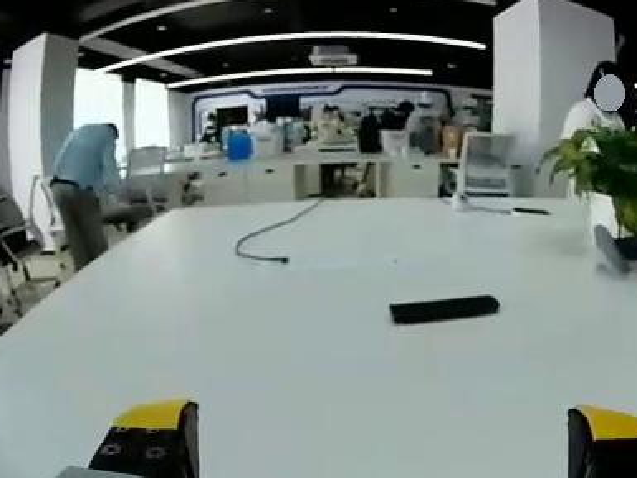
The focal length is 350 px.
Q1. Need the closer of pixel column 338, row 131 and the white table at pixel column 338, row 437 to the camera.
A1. white table at pixel column 338, row 437

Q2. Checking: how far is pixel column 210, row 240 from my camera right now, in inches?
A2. 32.5

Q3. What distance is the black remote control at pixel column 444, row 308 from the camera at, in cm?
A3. 43.8

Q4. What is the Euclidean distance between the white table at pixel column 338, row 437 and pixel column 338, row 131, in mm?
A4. 4531

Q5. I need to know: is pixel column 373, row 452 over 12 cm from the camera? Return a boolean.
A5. true

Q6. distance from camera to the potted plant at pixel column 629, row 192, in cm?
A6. 48.9

